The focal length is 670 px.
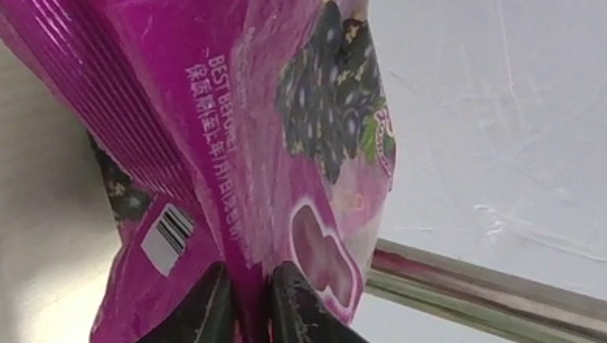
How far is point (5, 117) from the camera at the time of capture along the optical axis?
0.566 feet

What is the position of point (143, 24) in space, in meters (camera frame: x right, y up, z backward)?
(-0.030, 0.028, -0.125)

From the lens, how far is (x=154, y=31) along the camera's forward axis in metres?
0.126

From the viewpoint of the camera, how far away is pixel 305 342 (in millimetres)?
95

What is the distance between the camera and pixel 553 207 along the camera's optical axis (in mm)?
405

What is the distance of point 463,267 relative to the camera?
0.283 meters

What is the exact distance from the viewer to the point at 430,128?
0.424 metres

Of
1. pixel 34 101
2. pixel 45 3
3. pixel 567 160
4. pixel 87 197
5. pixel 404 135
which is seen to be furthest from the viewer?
pixel 404 135

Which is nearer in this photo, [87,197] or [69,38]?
[69,38]

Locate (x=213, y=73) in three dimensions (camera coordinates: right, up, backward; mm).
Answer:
(-18, 20, -135)

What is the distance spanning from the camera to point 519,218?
16.41 inches

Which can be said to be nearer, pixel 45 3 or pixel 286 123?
pixel 45 3

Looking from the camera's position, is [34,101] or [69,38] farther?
[34,101]

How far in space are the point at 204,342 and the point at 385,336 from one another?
0.408 metres

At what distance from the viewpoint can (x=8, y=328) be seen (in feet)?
0.627

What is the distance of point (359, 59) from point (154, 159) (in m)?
0.088

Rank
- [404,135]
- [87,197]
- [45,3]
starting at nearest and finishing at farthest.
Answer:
[45,3] < [87,197] < [404,135]

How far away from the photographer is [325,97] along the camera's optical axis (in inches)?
7.55

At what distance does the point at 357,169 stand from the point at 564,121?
8.62 inches

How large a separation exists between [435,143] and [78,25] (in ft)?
1.057

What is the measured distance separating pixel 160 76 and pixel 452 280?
186mm

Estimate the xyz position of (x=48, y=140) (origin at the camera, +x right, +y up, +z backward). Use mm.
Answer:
(-73, 9, -188)

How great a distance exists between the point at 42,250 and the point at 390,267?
0.150m
